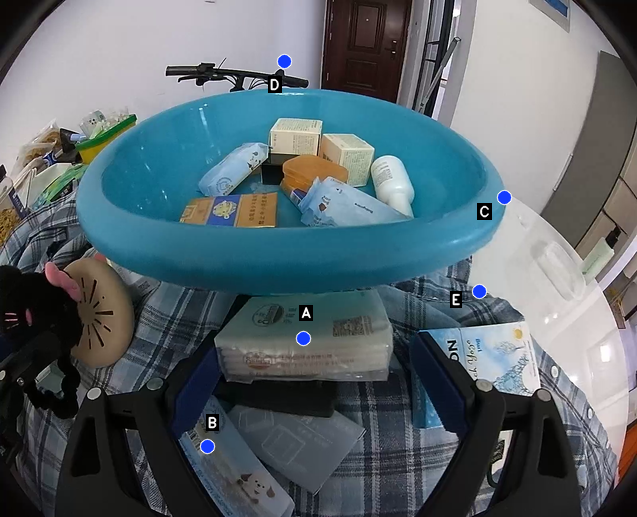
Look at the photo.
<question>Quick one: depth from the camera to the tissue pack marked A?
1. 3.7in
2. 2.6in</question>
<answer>1</answer>
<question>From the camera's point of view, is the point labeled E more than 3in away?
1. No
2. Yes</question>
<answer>2</answer>
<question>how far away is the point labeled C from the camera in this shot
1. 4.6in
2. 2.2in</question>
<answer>1</answer>
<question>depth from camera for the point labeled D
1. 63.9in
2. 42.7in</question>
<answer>1</answer>
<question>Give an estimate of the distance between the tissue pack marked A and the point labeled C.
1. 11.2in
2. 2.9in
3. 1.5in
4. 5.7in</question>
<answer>4</answer>
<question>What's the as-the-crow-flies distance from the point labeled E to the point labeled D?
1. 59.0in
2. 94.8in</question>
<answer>2</answer>
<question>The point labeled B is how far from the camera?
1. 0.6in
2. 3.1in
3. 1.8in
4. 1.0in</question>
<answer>2</answer>
